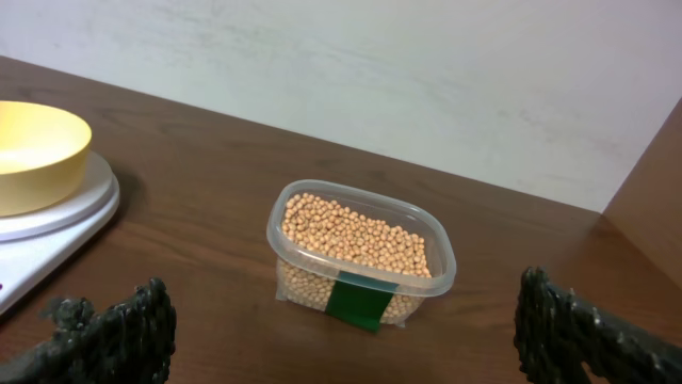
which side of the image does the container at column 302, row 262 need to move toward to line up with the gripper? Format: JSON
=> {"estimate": "right"}
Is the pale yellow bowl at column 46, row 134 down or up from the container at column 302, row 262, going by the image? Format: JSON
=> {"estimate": "up"}
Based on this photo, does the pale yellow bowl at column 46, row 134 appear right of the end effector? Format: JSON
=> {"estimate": false}
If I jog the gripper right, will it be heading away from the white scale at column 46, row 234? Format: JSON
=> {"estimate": true}
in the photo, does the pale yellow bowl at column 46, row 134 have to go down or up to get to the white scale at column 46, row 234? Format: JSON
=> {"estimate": "down"}
